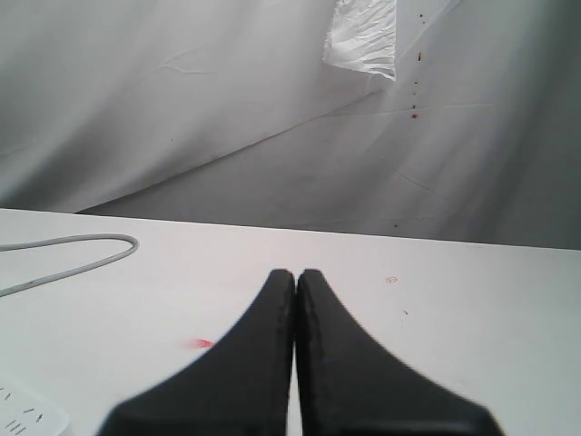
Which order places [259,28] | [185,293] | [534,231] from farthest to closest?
[534,231]
[259,28]
[185,293]

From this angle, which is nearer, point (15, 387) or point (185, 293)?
point (15, 387)

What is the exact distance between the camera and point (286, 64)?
89.5 centimetres

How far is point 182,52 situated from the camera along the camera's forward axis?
91.3 cm

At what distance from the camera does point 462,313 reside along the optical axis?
51.5cm

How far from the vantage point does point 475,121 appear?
898 millimetres

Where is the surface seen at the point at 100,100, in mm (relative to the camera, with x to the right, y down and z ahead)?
(-404, -210, 960)

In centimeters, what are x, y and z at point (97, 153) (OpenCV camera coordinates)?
(-43.0, -10.3, 100.7)

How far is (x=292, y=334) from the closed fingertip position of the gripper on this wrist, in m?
0.022

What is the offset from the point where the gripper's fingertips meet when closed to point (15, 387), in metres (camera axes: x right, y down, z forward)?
(-0.225, 0.120, 0.248)

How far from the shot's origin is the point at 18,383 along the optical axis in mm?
401

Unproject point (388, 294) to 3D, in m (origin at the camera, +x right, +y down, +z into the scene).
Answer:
(0.120, 0.117, 0.549)

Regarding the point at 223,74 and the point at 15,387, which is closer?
the point at 15,387

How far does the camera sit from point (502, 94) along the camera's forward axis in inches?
34.41

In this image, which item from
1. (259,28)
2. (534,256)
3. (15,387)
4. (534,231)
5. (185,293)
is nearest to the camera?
(15,387)

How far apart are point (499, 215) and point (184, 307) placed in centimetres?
72.7

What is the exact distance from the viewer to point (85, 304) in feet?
1.710

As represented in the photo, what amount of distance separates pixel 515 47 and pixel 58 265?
0.852 metres

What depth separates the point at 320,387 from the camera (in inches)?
2.50

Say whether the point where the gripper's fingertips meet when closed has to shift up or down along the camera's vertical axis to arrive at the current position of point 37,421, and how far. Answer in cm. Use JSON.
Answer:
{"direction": "down", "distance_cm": 13.2}

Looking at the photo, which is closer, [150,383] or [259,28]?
[150,383]

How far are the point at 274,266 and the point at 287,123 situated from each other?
1.360ft

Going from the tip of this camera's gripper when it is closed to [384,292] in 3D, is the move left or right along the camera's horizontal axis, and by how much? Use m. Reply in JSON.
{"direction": "right", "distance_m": 0.115}

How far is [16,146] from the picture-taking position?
102.1 centimetres

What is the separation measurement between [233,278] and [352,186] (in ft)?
1.539

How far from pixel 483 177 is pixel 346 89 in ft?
1.116

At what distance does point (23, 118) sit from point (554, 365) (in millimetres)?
1063
